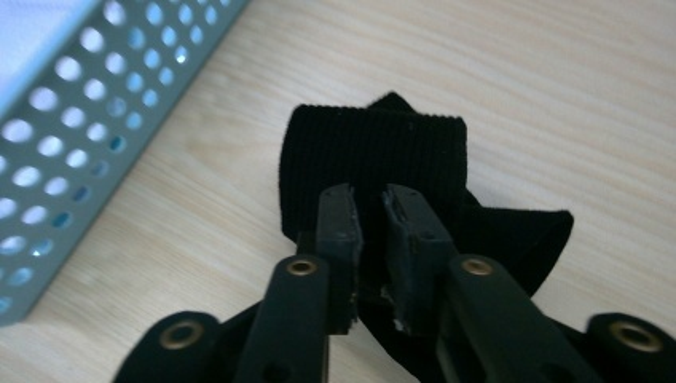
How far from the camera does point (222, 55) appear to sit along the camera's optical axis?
21.6 centimetres

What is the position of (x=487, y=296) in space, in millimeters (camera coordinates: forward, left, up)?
(62, -27, -19)

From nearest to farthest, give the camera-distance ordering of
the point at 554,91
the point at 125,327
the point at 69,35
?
the point at 69,35
the point at 125,327
the point at 554,91

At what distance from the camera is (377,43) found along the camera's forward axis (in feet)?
0.71

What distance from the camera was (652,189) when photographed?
0.19 meters

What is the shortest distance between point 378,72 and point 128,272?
0.596ft

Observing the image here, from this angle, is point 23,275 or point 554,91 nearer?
point 23,275

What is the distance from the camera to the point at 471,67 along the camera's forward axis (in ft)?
0.70

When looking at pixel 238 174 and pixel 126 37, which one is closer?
pixel 126 37

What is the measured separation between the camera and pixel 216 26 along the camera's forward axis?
20.4 cm

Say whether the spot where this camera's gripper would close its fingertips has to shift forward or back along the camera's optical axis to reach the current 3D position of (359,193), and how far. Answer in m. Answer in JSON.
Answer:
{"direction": "forward", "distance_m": 0.019}

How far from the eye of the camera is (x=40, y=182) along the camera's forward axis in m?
0.15

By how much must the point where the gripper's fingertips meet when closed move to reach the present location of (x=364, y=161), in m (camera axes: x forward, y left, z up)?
(0.024, -0.002, 0.020)

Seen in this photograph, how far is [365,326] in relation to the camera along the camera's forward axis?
17.1 cm

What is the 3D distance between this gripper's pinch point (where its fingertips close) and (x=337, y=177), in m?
0.03

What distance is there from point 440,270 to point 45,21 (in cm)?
26.1

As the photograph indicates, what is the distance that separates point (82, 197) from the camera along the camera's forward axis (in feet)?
0.57

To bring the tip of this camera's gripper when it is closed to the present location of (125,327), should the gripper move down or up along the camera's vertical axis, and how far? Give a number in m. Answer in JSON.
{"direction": "down", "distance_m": 0.061}

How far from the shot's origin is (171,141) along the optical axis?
0.662 ft

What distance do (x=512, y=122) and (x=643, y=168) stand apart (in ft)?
0.25

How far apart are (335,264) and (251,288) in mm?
117

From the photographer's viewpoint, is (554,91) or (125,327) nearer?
(125,327)

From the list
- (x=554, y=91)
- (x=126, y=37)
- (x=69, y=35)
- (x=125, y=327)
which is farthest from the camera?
(x=554, y=91)

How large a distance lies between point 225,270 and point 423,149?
11.9 cm

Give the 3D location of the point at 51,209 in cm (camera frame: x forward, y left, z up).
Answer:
(15.9, 13.2, -0.8)

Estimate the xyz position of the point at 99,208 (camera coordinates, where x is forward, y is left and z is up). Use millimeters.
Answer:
(187, 129, -9)
